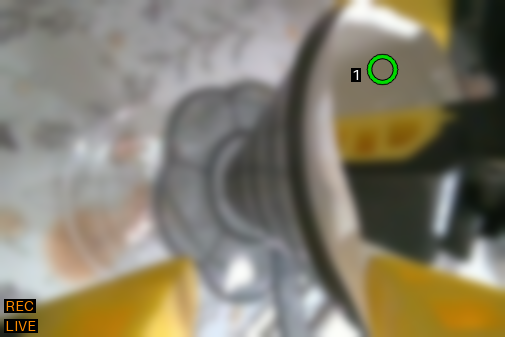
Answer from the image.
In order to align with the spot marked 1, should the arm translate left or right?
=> Right
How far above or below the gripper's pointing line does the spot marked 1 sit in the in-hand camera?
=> 2.8 centimeters up
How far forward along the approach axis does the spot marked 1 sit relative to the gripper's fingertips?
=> 7.4 centimeters
